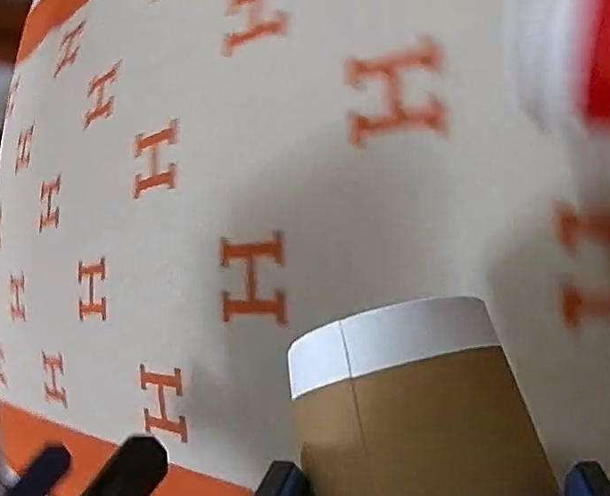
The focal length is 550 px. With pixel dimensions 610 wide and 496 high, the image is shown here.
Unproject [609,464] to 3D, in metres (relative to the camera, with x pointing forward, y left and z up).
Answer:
(0.155, -0.103, -0.073)

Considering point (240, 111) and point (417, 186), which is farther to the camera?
point (240, 111)

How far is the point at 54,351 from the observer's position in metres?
0.42

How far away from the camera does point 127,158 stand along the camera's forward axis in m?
0.36

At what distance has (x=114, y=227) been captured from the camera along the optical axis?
0.36 m

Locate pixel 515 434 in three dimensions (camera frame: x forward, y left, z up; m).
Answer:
(0.104, -0.044, -0.039)

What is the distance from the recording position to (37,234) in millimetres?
463

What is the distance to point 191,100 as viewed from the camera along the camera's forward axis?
31.9 cm

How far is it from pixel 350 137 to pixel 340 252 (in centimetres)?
5.1

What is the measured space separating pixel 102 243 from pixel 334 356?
301 millimetres

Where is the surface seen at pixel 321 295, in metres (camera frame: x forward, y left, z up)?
(0.241, -0.007, -0.021)

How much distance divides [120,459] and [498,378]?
0.424 ft

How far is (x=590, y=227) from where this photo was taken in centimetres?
16.8

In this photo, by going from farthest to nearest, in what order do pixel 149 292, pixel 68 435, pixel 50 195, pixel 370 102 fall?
1. pixel 50 195
2. pixel 68 435
3. pixel 149 292
4. pixel 370 102

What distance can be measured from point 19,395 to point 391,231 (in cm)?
45.2

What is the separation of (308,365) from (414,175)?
117mm

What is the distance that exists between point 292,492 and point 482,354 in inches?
2.06

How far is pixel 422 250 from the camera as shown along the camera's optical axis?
21.0cm

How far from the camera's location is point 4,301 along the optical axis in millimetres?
520

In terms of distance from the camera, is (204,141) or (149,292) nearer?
(204,141)

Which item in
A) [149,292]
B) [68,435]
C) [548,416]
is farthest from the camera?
[68,435]

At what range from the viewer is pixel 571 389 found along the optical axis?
16.7 centimetres
